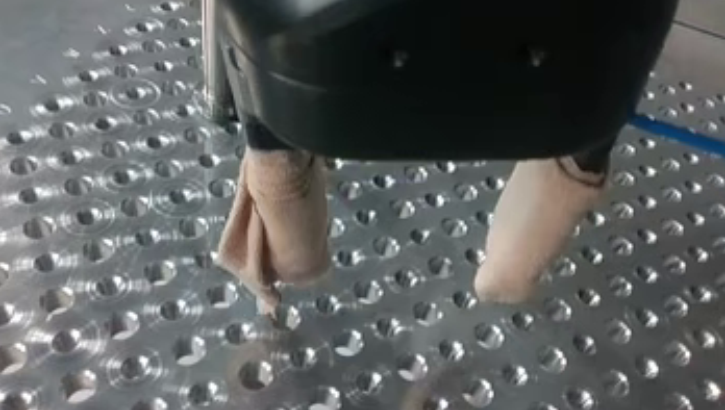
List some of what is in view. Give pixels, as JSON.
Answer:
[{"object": "cable", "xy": [719, 150]}]

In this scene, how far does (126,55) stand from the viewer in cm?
26.1

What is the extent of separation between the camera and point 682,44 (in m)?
0.350

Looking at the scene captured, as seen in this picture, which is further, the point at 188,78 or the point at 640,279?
the point at 188,78

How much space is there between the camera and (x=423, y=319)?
197mm

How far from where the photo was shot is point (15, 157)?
0.703 ft

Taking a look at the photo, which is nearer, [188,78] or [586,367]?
[586,367]

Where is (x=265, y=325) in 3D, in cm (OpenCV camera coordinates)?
(-2.8, 3.6, 18.6)

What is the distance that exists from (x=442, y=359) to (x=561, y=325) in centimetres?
4.4

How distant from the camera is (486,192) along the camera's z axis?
0.241 metres

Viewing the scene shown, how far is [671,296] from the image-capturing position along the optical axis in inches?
8.67

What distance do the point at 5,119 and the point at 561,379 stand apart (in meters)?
0.205

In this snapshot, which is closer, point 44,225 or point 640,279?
point 44,225

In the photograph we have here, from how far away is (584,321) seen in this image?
0.677 ft

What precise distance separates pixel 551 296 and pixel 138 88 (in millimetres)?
172

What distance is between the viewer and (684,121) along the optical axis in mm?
297

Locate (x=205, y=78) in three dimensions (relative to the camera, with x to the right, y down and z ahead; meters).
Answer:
(-0.058, -0.047, 0.237)

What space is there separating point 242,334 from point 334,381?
30mm
